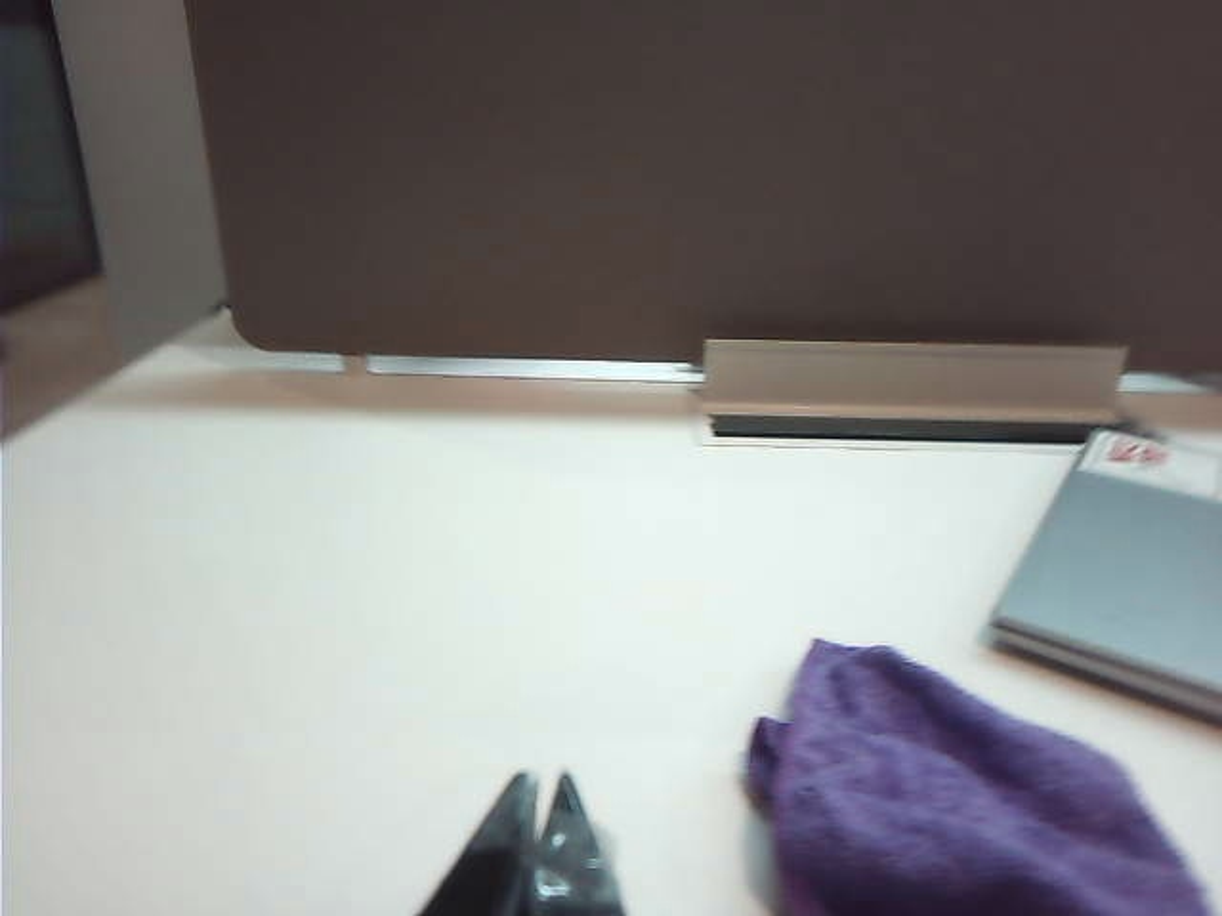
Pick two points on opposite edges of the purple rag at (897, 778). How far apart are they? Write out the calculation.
Actual size: about 13.6 cm
Edge pixels: (749, 778), (1127, 778)
Size in the image = 1127 - 749 = 378 px
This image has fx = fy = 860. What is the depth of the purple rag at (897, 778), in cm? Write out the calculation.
Distance = focal length * actual size / size in the image = 860 * 13.6 / 378 = 30.9 cm
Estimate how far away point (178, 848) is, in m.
0.305
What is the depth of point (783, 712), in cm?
38.4
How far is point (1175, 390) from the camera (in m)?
0.839
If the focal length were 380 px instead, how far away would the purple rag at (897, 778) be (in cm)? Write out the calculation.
Distance = focal length * actual size / size in the image = 380 * 13.6 / 378 = 13.7 cm
